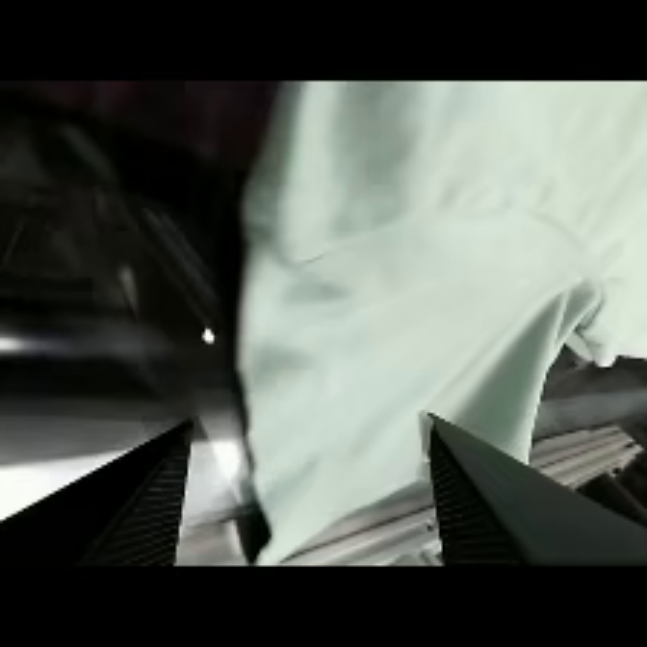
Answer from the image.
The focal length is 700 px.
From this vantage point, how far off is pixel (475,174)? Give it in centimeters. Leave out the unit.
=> 17.9
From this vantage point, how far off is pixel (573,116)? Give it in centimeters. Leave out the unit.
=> 18.5
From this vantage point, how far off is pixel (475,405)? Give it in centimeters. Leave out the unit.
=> 31.1
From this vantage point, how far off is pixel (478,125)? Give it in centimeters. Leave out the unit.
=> 16.4
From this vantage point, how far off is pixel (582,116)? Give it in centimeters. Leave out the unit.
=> 18.7
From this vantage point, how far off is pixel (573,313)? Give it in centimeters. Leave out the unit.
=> 29.3
